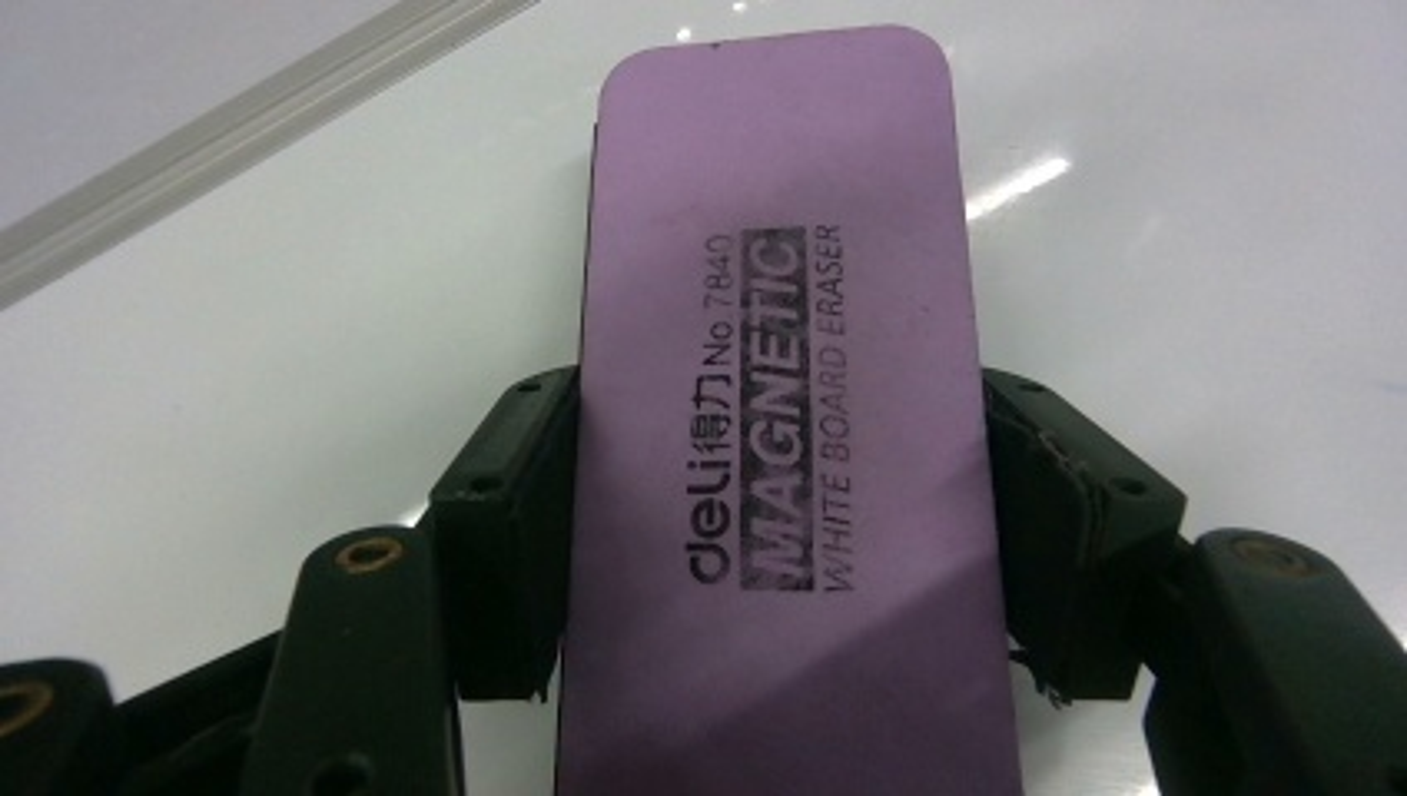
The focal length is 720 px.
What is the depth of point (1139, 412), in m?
0.110
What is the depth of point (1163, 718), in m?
0.065
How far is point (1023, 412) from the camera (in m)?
0.078
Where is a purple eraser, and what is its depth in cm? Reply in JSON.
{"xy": [784, 664], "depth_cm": 7.6}
